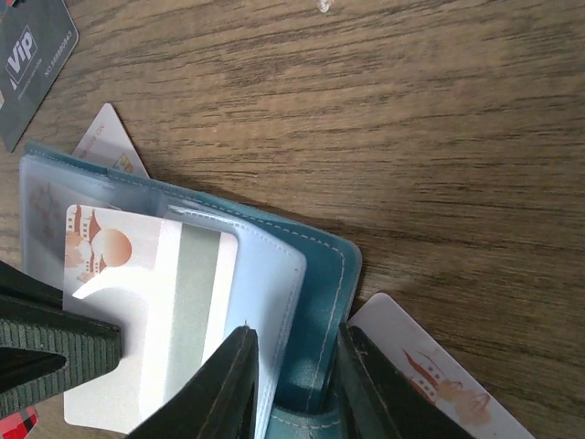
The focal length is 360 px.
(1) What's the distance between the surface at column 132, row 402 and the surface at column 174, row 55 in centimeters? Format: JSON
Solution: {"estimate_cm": 12.1}
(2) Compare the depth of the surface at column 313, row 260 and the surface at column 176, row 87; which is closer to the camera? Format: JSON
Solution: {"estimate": "surface at column 313, row 260"}
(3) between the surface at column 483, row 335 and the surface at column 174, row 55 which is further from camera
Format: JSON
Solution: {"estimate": "surface at column 174, row 55"}
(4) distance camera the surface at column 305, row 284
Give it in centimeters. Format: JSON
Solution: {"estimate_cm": 9.6}
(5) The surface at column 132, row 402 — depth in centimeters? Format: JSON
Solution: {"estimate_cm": 12.2}
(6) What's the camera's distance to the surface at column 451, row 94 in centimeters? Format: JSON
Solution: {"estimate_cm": 8.0}
